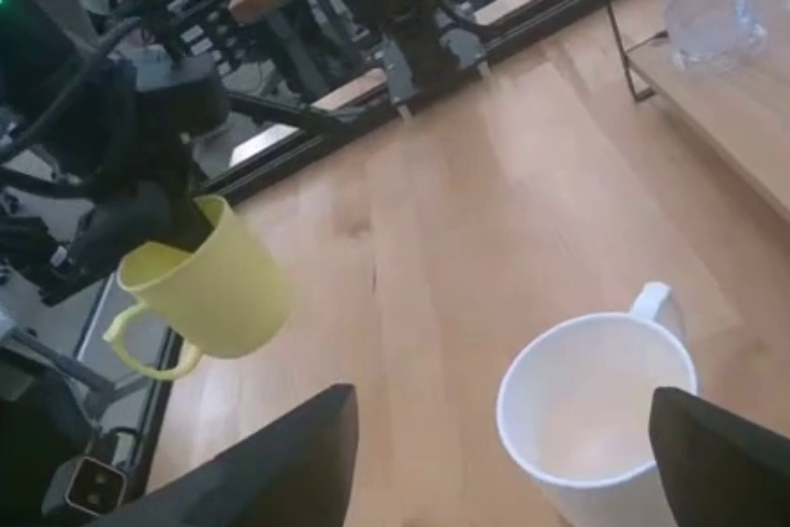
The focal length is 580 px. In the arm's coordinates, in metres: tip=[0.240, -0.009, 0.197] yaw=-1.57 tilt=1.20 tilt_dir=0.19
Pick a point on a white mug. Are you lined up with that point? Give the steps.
White mug: at (594, 423)
Going straight down, the gripper lands: below the picture
Error right in the picture ≈ -0.015 m
Error up in the picture ≈ 0.114 m
Picture right, in the arm's axes = (cos(yaw), sin(yaw)) = (cos(-1.57), sin(-1.57)) = (0.001, -1.000)
Picture up, in the arm's axes = (-sin(yaw), cos(yaw)) = (1.000, 0.001)
Move = error right × picture right + error up × picture up = -0.015 × (0.001, -1.000) + 0.114 × (1.000, 0.001) = (0.114, 0.015) m
Goal = tip + move = (0.240, -0.009) + (0.114, 0.015) = (0.354, 0.006) m
Length of the move = √(0.114² + 0.015²) = 0.115 m
Lined up (within 0.02 m)? 0.115 ≥ 0.02, so no
